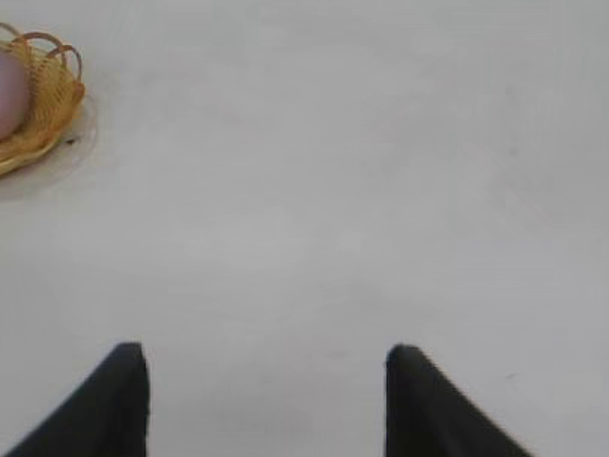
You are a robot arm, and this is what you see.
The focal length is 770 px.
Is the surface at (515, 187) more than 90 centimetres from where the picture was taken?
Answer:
nope
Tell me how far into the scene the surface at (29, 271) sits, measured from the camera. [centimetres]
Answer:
roughly 38.8 centimetres
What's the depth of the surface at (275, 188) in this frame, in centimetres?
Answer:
roughly 42.4 centimetres
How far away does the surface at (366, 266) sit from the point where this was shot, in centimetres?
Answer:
roughly 39.2 centimetres
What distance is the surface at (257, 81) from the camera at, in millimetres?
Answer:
roughly 481 millimetres
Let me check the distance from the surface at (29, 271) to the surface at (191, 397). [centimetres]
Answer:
roughly 11.2 centimetres
